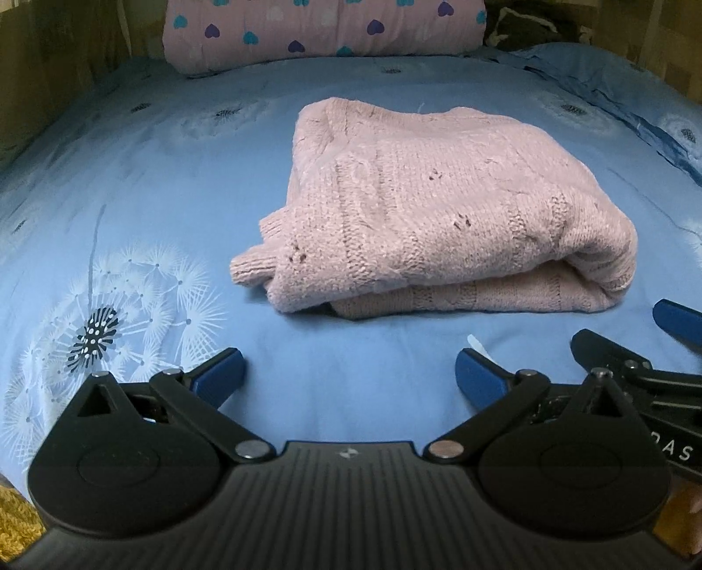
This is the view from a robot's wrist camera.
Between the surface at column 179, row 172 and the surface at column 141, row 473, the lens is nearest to the surface at column 141, row 473.
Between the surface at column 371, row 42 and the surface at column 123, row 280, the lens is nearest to the surface at column 123, row 280.
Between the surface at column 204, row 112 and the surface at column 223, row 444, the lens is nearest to the surface at column 223, row 444.
